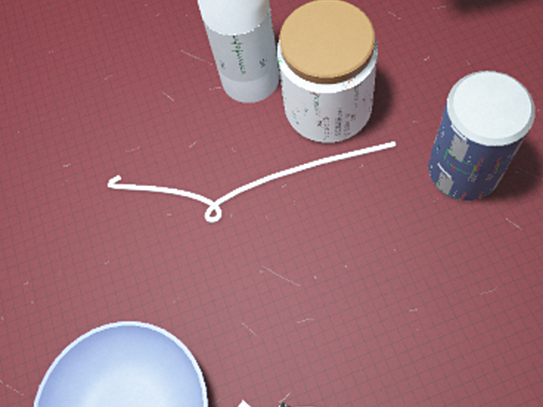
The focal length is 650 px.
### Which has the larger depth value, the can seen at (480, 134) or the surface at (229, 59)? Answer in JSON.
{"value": "surface at (229, 59)"}

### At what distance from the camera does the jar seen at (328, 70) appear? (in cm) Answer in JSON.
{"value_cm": 51.9}

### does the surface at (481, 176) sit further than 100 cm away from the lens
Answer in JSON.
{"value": false}

